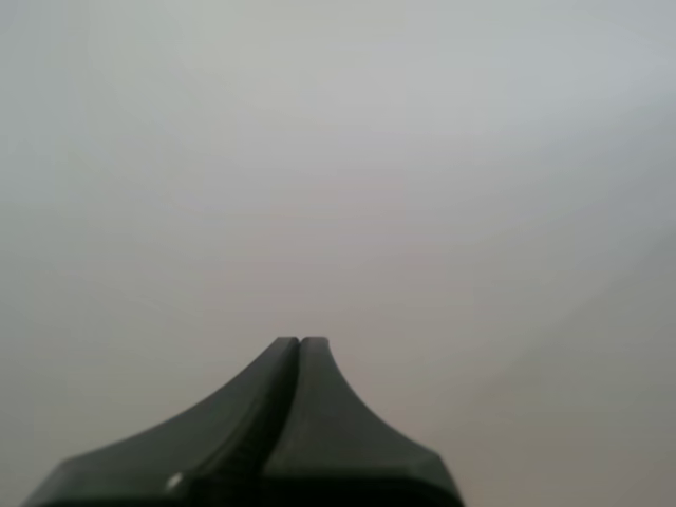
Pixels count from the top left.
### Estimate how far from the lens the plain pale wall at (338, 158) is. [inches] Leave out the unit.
18.7

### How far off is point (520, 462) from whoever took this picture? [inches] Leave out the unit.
20.4

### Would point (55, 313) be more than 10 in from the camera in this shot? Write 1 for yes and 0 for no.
1

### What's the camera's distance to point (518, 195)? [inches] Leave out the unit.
19.3

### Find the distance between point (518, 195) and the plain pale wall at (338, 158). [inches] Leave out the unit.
8.6

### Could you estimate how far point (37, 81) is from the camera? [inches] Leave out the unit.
18.2

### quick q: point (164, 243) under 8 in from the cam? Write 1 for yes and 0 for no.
0

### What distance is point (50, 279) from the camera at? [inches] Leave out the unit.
18.5

